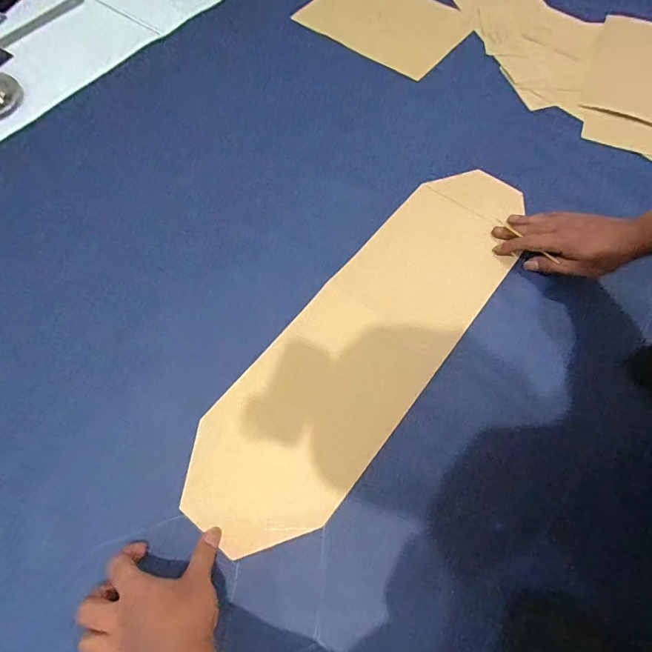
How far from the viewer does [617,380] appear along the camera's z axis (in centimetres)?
52.0

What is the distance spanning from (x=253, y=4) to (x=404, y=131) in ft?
1.408

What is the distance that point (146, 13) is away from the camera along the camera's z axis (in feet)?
2.733

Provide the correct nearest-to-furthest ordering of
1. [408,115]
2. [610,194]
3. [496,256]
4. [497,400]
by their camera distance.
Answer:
[497,400] < [496,256] < [610,194] < [408,115]

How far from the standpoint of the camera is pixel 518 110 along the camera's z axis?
2.407 feet

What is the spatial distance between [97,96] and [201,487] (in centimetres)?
72.2

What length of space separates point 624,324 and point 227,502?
0.534 metres

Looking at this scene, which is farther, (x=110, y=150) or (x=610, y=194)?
(x=110, y=150)

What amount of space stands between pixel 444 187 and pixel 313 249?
337 millimetres

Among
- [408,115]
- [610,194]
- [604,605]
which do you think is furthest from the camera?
[408,115]

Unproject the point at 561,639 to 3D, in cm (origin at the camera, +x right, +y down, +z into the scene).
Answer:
(21.1, 28.1, 38.3)

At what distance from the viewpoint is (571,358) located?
1.772ft

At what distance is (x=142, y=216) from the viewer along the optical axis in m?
0.826

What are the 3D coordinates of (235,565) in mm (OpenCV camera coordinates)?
(-91, 241, 431)

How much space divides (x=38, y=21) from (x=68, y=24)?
0.184ft

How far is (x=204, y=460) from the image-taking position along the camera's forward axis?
1.539ft

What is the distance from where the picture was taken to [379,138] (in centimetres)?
76.9

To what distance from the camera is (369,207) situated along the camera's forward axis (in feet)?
2.780

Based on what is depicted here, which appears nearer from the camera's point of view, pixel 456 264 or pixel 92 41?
pixel 456 264

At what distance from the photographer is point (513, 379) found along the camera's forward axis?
529 mm

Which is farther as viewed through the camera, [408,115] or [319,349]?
[408,115]

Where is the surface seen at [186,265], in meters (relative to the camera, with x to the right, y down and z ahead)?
(-0.286, -0.124, 0.877)

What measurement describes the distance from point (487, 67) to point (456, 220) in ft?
1.196
